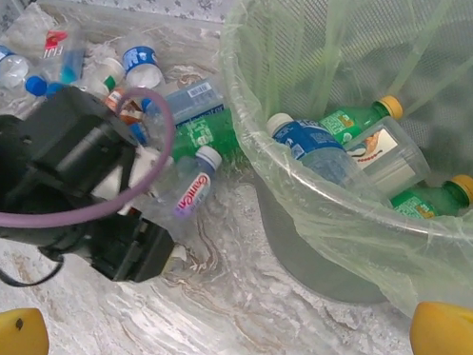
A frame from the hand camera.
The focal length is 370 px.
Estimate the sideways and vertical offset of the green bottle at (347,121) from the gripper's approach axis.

right by 131 mm, down by 37 mm

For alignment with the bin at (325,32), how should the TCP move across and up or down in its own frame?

right by 95 mm, up by 52 mm

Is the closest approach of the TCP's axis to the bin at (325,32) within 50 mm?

no

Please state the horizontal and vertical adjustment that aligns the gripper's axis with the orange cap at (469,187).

right by 237 mm, down by 84 mm

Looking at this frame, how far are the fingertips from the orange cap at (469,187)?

approx. 356 mm

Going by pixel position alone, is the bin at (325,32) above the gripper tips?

yes

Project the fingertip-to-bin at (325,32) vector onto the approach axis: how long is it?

approx. 303 mm

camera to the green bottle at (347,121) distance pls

approx. 394 mm

